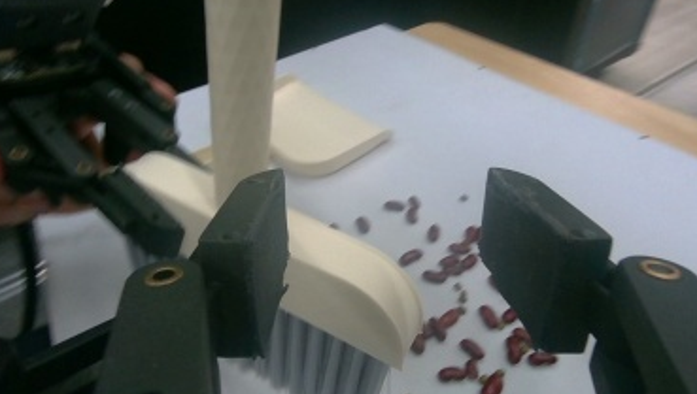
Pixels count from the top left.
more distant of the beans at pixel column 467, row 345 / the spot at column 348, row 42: the spot at column 348, row 42
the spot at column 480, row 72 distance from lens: 0.496 metres
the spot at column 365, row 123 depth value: 0.433 metres
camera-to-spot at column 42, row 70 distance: 0.185 metres
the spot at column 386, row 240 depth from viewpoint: 0.315 metres
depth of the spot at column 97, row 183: 0.170 metres
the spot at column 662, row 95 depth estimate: 1.644 metres
